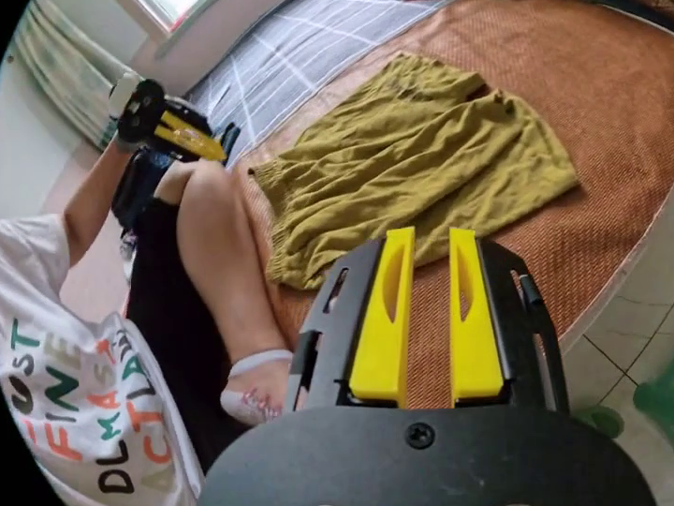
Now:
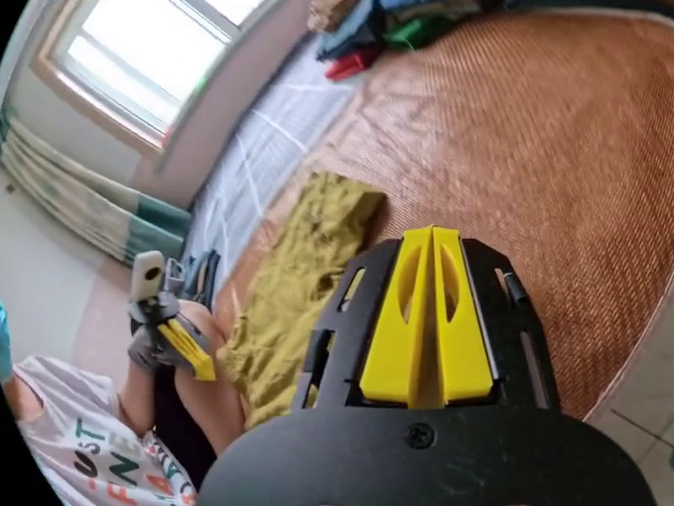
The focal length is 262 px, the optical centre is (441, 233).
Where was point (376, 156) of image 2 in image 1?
[466, 59]
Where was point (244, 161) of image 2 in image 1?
[274, 53]
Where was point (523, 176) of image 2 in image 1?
[600, 94]
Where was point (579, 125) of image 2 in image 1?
[634, 80]
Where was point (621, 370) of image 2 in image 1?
[663, 206]
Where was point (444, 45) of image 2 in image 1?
[530, 1]
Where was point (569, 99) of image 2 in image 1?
[628, 65]
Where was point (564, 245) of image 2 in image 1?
[628, 133]
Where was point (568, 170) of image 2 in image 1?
[628, 99]
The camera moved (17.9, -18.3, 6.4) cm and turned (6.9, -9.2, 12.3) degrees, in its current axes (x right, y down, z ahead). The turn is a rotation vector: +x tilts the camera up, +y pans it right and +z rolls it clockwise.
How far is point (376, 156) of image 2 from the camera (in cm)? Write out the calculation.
Same point in image 1: (466, 59)
Lens distortion: too large to triangulate
Depth: about 43.3 cm
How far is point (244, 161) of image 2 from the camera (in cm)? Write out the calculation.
Same point in image 1: (274, 53)
Lens distortion: too large to triangulate
Depth: about 96.6 cm
